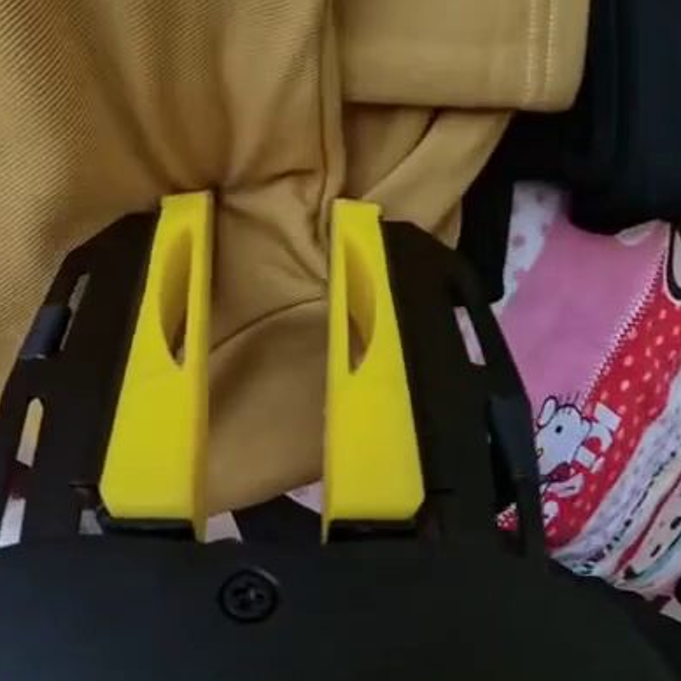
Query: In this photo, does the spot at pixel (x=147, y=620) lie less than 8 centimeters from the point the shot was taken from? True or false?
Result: true
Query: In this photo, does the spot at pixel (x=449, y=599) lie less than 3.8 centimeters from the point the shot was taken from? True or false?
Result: false
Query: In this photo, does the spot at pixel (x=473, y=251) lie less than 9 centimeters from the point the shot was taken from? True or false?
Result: false
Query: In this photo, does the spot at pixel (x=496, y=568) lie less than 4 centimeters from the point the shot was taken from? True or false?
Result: false
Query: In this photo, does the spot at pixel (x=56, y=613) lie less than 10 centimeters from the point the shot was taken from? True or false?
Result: true
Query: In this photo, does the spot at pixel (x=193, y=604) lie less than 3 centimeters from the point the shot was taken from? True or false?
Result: false
